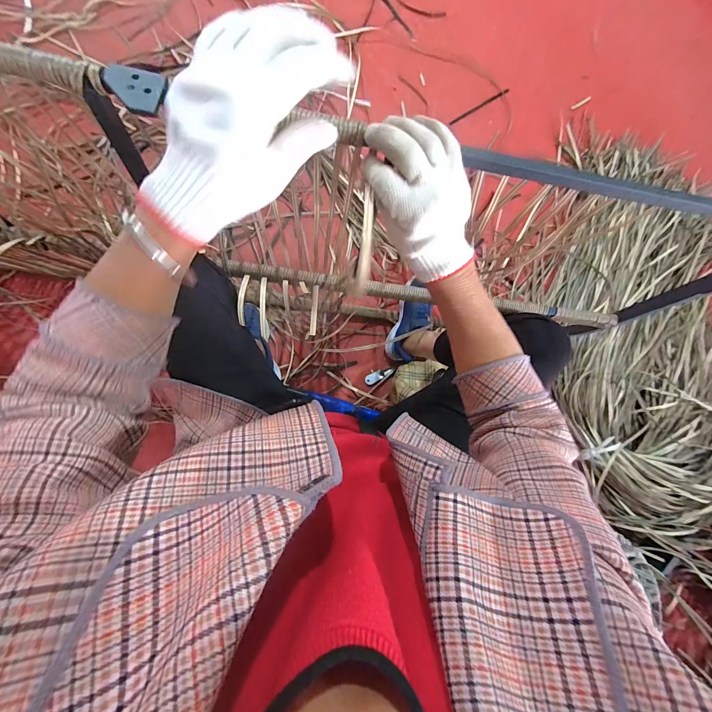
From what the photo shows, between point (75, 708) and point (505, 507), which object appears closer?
point (75, 708)

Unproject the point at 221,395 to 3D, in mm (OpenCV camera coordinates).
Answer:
(-185, 54, 432)

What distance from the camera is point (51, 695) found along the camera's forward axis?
0.11 m

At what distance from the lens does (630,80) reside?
3.886ft

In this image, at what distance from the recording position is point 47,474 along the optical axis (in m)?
0.19

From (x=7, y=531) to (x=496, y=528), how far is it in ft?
0.90

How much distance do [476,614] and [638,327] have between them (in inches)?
45.27

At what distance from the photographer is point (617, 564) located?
0.21 metres

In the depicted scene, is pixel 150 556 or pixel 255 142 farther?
pixel 255 142

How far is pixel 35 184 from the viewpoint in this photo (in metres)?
0.87

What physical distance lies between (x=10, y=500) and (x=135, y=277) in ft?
0.50

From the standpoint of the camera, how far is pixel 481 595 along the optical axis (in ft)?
0.54

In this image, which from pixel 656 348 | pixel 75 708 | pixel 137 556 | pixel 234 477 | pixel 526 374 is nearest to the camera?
pixel 75 708

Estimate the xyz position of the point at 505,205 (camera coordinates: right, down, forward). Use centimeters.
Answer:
(47.6, -48.1, 100.3)

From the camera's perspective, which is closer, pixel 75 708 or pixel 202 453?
pixel 75 708

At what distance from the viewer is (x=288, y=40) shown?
7.65 inches

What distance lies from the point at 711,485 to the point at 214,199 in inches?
51.60

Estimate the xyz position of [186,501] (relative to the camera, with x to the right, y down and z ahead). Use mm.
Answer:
(-95, 82, 176)

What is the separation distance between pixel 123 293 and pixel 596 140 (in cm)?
150.5

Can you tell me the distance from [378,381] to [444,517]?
73.0cm

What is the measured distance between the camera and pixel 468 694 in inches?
5.24

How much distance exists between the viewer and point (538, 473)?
267mm

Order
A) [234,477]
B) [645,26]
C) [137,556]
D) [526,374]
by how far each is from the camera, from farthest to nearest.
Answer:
[645,26] > [526,374] > [234,477] > [137,556]
